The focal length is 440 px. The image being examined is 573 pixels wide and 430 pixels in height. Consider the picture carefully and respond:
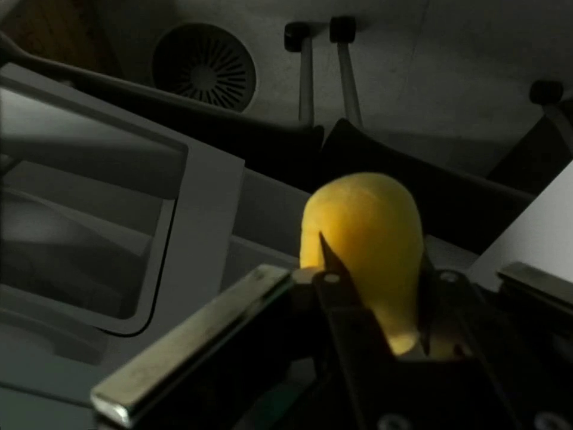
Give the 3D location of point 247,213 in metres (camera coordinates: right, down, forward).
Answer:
(-0.040, -0.002, 0.451)

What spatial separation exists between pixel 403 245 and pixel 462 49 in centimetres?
88.6

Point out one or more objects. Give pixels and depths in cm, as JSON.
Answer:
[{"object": "yellow sponge", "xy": [362, 221], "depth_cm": 13.8}]

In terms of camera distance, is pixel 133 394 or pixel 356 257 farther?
pixel 356 257

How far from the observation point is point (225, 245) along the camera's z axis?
0.395m

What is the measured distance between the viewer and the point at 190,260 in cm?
36.5

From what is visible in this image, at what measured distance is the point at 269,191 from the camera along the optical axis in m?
0.480

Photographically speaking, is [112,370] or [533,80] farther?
[533,80]

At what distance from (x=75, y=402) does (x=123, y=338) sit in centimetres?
5.0

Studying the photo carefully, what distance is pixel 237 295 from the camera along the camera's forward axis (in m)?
0.121

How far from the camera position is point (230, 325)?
0.107 meters

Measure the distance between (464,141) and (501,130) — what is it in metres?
0.081

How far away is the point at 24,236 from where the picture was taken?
28.6cm

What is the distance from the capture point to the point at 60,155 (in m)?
0.306

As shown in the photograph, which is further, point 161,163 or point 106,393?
point 161,163

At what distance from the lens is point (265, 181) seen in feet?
1.593

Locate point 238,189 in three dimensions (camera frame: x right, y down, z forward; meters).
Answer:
(-0.049, -0.026, 0.448)

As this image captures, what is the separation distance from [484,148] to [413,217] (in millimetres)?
989
